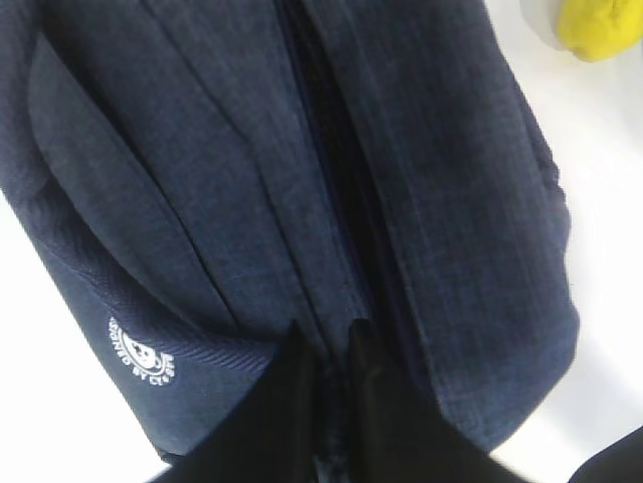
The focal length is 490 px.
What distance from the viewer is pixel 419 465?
64 mm

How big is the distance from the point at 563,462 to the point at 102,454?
0.988ft

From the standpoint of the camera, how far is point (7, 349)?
1.002 ft

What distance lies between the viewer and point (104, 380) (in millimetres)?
311

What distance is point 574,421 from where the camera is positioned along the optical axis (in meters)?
0.329

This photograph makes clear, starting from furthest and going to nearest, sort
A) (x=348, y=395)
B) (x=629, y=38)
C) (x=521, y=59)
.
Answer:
(x=521, y=59), (x=629, y=38), (x=348, y=395)

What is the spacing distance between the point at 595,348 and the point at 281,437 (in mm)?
313

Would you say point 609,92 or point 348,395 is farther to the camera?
point 609,92

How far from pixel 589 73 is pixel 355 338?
0.876 ft

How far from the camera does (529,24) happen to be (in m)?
0.285

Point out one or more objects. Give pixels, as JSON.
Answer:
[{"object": "small white round logo", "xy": [141, 350]}]

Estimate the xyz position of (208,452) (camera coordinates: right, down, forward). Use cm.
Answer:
(-1.5, 3.1, 6.8)

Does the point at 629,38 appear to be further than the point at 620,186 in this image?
No

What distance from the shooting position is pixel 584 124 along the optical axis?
29.8 cm

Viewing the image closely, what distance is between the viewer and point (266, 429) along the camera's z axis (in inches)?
2.90

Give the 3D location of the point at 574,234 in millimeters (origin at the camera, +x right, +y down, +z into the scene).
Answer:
(156, 6, 308)

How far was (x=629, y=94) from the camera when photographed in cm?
29.6

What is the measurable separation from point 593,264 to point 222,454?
0.306 m
